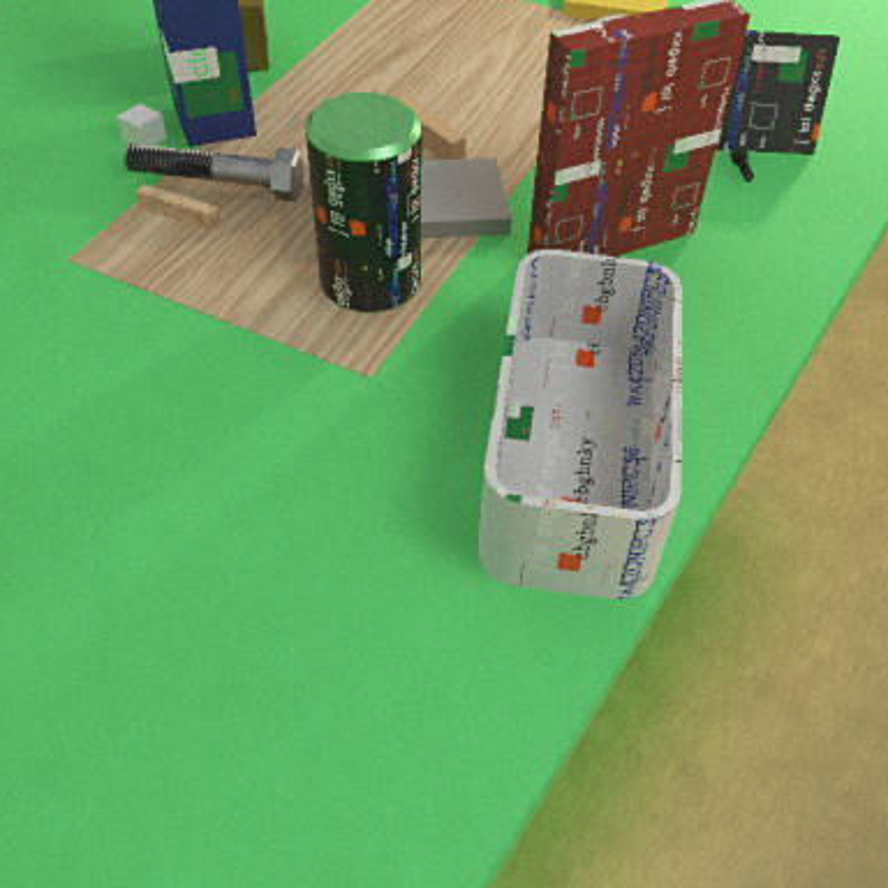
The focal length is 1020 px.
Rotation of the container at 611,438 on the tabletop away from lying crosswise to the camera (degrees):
81
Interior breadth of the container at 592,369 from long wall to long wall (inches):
3.3
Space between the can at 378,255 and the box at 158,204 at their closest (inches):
3.4
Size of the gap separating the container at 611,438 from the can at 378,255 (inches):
2.9
